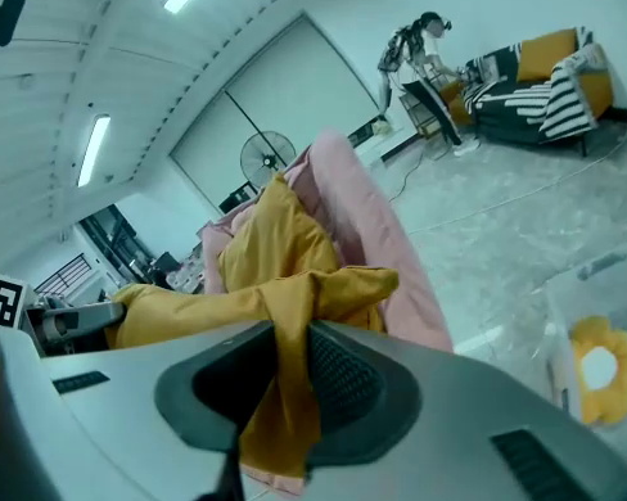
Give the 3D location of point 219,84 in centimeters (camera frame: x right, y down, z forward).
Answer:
(-141.5, -252.3, 211.8)

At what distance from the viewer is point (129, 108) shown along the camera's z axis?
1465mm

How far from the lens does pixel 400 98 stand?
214.4cm

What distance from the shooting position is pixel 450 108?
1580mm

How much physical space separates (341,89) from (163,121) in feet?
9.97

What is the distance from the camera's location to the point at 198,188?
3.27 m

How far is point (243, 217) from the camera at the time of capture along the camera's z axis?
2.145 feet

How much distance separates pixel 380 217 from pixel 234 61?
3376mm

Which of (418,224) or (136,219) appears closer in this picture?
(418,224)

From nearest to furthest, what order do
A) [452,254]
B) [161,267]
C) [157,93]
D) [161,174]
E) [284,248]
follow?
[284,248] → [452,254] → [157,93] → [161,174] → [161,267]

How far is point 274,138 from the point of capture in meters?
2.20

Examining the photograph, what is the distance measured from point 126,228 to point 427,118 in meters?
6.85

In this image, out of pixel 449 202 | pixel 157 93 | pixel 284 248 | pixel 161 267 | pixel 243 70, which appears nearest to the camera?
pixel 284 248

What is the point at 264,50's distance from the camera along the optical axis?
1964mm

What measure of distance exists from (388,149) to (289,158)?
1497mm

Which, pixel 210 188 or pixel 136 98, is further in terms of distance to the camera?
pixel 210 188

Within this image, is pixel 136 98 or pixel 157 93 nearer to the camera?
pixel 136 98

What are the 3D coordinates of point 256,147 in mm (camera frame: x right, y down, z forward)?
(-729, -1331, 2223)

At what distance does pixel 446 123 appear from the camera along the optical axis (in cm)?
154.3

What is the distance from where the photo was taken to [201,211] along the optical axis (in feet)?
11.12

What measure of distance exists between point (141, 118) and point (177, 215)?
205.8cm

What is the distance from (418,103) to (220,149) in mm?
3242

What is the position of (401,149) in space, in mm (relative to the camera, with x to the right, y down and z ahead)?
(1358, -1470, 2586)
